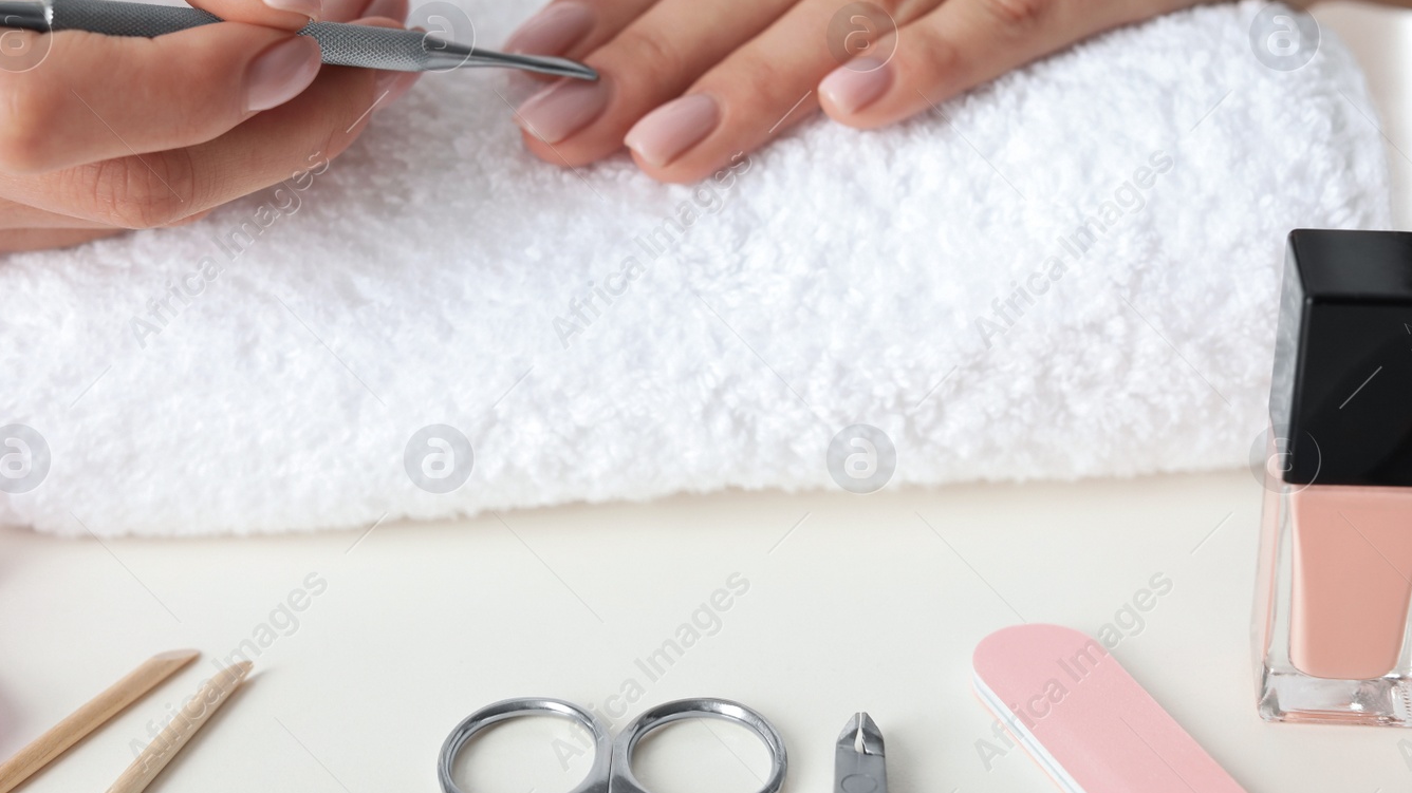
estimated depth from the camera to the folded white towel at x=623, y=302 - 13.0 in
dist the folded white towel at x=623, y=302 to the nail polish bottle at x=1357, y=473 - 5.1 in
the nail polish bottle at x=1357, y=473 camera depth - 10.9 in
